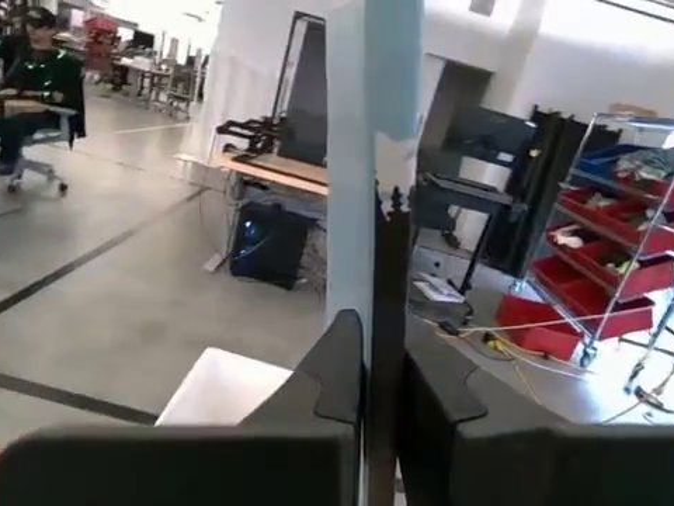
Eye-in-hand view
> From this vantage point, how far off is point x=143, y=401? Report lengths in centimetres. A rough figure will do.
181 centimetres
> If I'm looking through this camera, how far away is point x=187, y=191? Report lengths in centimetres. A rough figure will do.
436 centimetres
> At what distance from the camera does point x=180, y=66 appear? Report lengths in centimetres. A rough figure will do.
471 centimetres
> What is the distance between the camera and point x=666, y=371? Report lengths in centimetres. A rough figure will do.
335 centimetres
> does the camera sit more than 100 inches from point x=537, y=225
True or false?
true
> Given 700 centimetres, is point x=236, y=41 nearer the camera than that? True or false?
true
